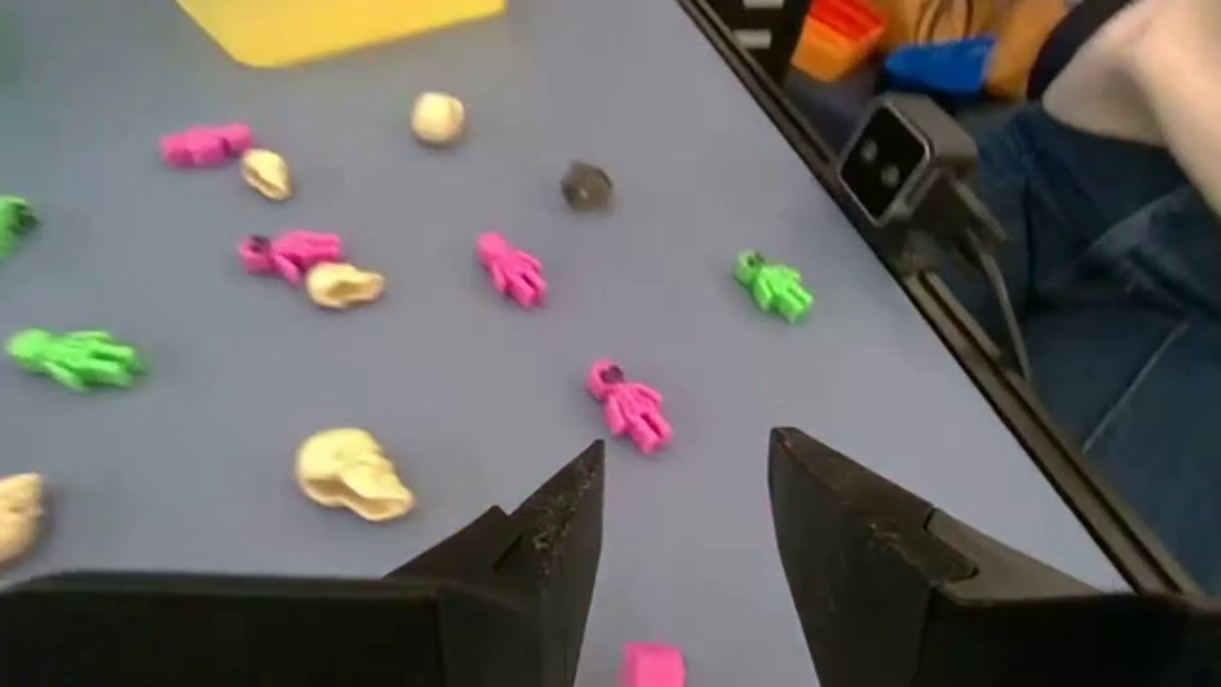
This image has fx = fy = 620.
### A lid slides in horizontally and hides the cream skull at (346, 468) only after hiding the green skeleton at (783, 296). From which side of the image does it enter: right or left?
Right.

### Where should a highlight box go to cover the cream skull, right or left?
Left.

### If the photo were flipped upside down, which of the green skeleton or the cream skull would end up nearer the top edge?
The cream skull.

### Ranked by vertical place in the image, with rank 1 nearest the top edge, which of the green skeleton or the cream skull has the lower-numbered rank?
The green skeleton.

